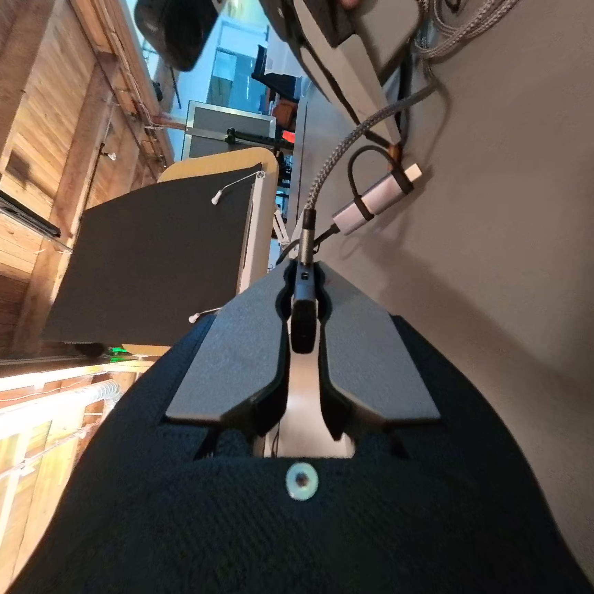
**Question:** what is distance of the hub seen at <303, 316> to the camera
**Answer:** Close to 9.4 centimetres.

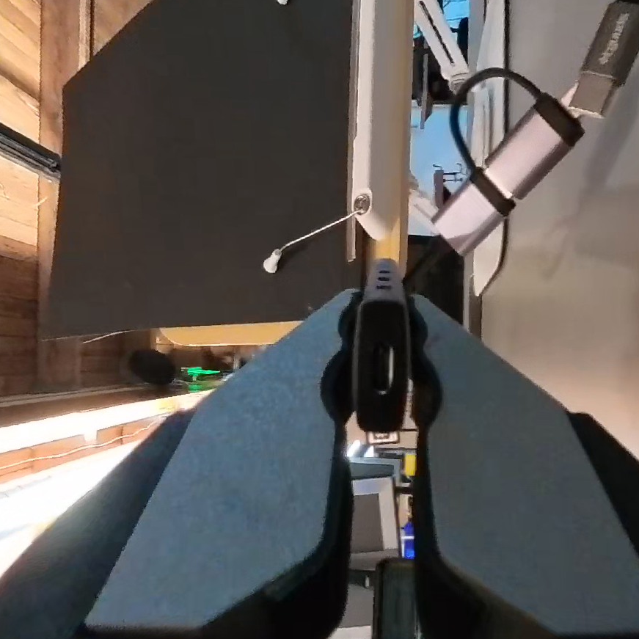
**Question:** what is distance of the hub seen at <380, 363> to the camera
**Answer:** Close to 9.9 centimetres.

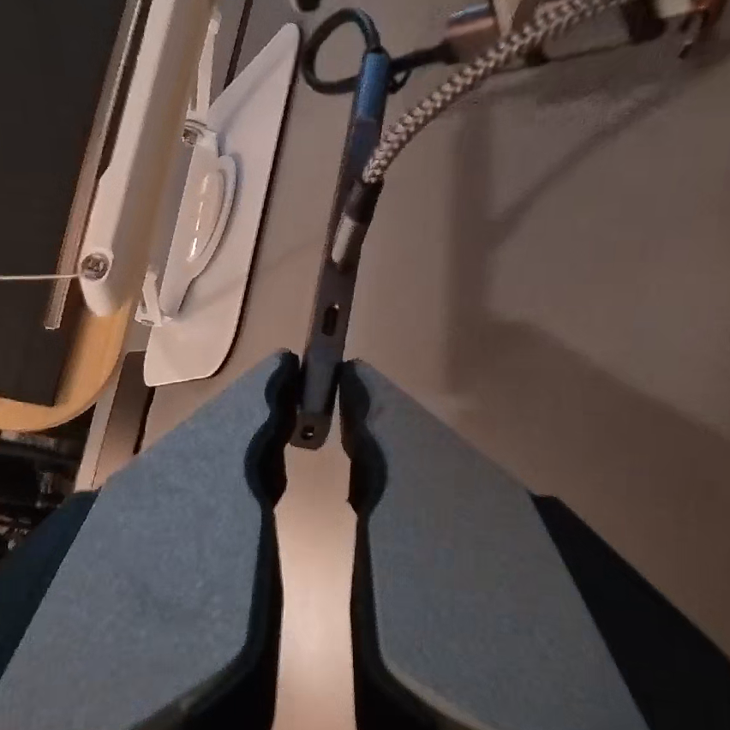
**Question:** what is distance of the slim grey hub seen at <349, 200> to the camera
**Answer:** Close to 15.3 centimetres.

